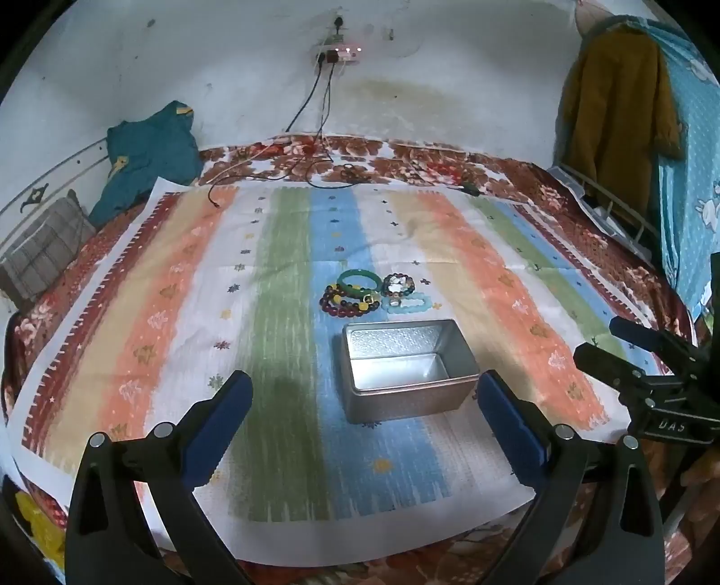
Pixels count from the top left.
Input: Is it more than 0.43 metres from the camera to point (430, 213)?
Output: yes
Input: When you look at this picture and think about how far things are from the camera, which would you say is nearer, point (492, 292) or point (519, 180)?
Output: point (492, 292)
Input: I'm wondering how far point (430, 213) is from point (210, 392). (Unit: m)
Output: 0.660
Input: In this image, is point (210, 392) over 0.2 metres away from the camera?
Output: yes
